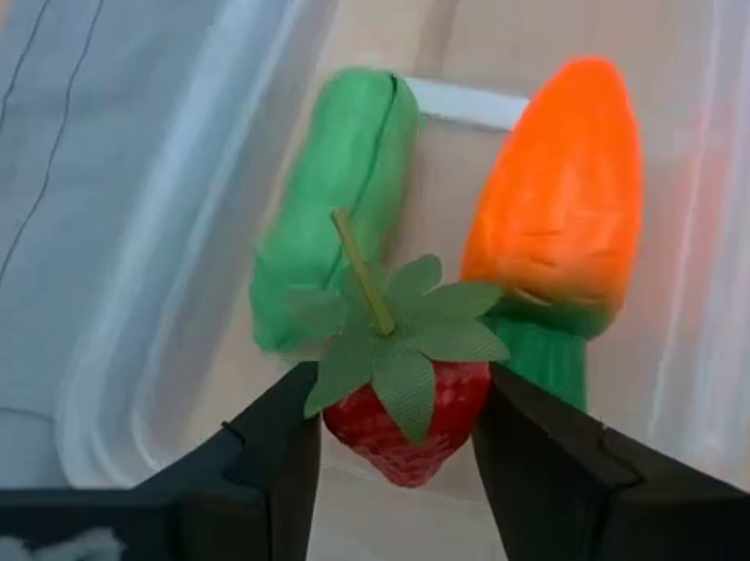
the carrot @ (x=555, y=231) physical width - 3.4cm
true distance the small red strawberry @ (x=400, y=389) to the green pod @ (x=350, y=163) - 7.4cm
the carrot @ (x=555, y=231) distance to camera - 11.1cm
